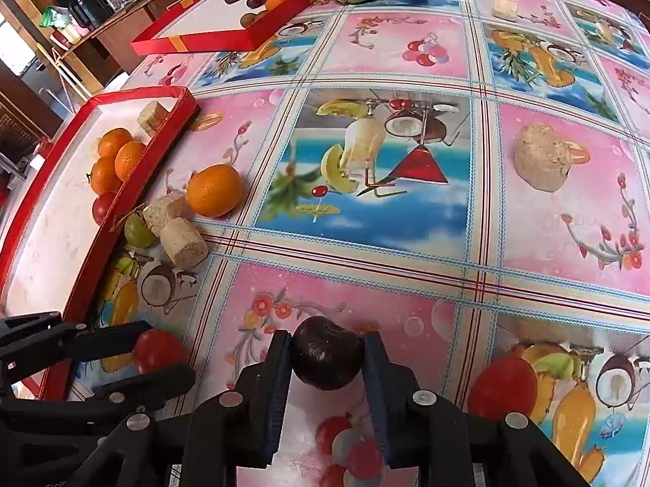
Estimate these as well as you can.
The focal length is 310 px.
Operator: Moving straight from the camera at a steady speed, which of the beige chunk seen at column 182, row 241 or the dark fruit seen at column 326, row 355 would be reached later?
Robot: the beige chunk
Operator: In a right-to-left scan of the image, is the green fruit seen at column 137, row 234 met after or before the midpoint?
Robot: after
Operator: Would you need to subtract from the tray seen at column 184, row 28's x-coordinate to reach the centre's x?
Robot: no
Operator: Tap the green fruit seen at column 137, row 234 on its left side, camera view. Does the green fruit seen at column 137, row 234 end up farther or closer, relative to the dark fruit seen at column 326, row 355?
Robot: closer
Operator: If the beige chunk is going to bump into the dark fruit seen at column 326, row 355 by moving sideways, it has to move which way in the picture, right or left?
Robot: right
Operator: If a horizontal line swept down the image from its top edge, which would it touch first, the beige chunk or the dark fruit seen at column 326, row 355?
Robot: the beige chunk
